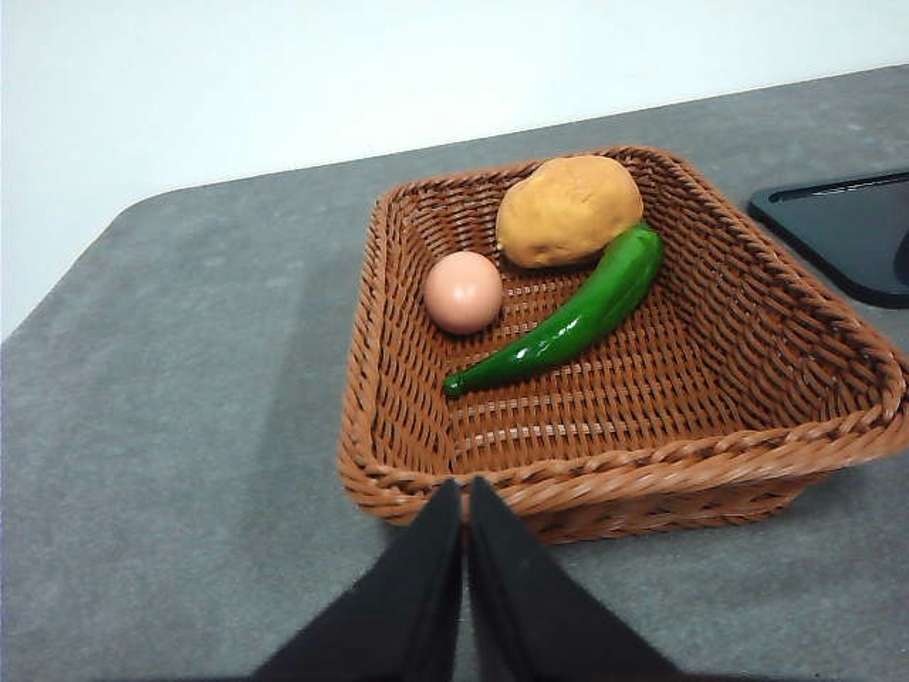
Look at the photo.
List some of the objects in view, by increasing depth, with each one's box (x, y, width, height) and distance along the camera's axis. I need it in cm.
1. brown wicker basket: [338, 146, 571, 397], 29.2 cm
2. brown egg: [423, 251, 80, 83], 34.1 cm
3. yellow bread roll: [496, 155, 147, 112], 37.0 cm
4. black tray: [749, 169, 160, 139], 42.1 cm

